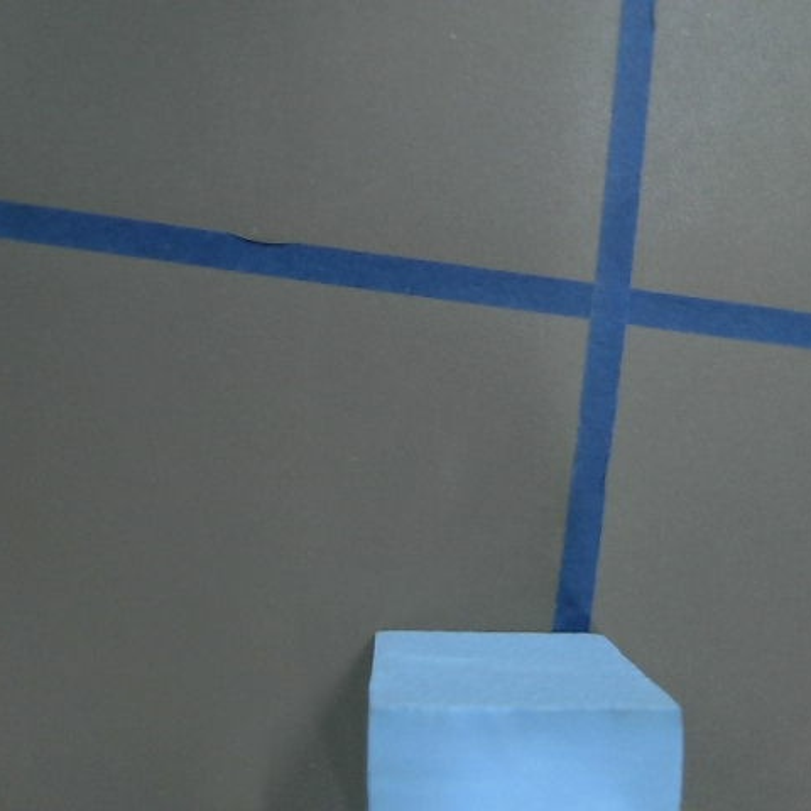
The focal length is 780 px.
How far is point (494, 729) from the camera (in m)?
0.140
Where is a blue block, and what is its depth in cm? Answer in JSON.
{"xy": [489, 722], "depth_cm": 14.0}
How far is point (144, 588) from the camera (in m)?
0.199
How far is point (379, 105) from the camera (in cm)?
20.9
